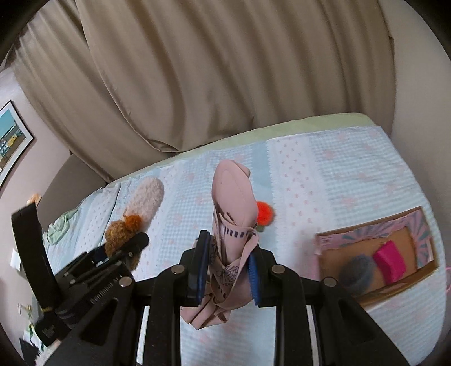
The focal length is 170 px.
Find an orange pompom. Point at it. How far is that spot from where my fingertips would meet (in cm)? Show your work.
Where the fingertips would meet: at (226, 239), depth: about 12.9 cm
Orange pompom: at (265, 212), depth: about 45.9 cm
Forward = object depth - fingertip depth = 45.9 - 12.9 = 33.0 cm
Right of the fingertips: about 10.7 cm
Down from the fingertips: about 2.0 cm
Distance = sqrt(forward^2 + right^2 + down^2) = sqrt(33.0^2 + 10.7^2 + 2.0^2) = 34.7 cm
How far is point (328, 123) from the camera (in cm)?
59.7
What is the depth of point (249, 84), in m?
0.646
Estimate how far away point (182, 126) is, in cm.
79.5
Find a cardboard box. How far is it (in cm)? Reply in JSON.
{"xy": [366, 234], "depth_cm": 28.2}
